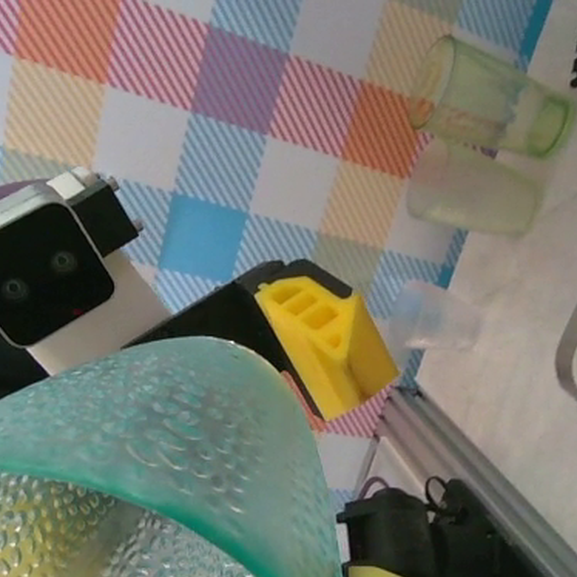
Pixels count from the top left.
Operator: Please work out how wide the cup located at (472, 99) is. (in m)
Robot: 0.075 meters
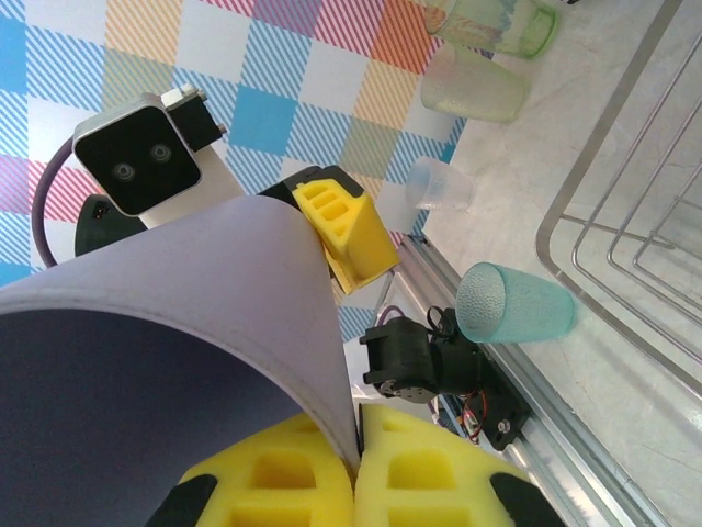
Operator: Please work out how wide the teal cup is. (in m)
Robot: 0.066 meters
